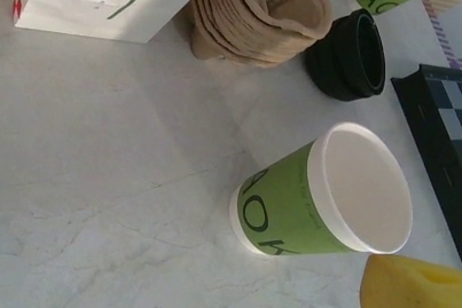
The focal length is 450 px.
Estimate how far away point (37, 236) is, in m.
0.278
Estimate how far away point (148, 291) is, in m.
0.302
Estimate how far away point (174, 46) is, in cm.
40.3
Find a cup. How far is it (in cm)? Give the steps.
Position in the image: (353, 208)
Edge pixels: (236, 190), (407, 186)
Apparent size = √((407 − 236)² + (190 − 186)²) = 171 px
Real size ≈ 12.3 cm
Distance = focal length × real size / apparent size = 450 × 12.3 / 171 = 32.4 cm
